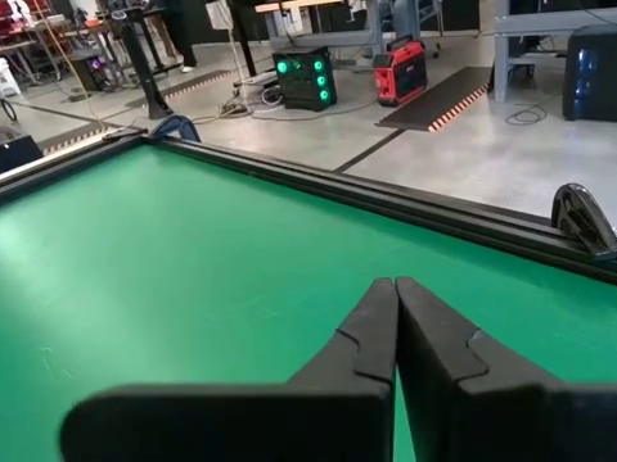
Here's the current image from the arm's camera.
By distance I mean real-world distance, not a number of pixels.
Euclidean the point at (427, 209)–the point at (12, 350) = 0.348 m
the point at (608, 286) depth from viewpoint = 0.251 m
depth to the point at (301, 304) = 0.307 m
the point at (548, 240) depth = 0.285 m
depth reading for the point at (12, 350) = 0.339 m
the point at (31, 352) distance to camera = 0.332 m
